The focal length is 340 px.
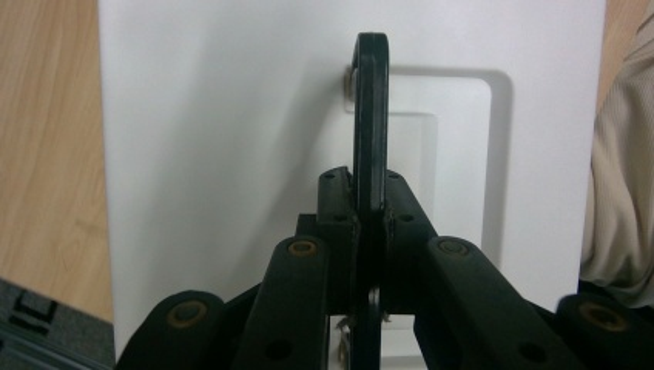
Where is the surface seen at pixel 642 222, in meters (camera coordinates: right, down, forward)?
(0.320, 0.038, 0.337)

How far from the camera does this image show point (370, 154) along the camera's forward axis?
3.31 inches

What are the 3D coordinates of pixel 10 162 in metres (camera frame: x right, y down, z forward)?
(-0.303, -0.022, 0.318)

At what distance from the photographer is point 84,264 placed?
326mm

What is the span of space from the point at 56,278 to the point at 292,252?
0.374 metres

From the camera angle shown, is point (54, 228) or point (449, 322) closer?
point (449, 322)

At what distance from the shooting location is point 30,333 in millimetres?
1039

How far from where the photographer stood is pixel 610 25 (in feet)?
0.979

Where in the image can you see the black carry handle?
[370, 131]

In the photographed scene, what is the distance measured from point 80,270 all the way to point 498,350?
392 mm

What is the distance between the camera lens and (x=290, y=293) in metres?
0.060

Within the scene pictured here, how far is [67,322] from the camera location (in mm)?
1035

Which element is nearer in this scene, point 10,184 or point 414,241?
point 414,241

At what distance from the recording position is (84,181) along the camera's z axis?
31.8 cm

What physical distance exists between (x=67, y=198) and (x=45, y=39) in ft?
0.488

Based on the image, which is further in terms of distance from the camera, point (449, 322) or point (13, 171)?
point (13, 171)

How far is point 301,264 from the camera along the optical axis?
0.224 ft

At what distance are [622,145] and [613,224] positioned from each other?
0.082 m
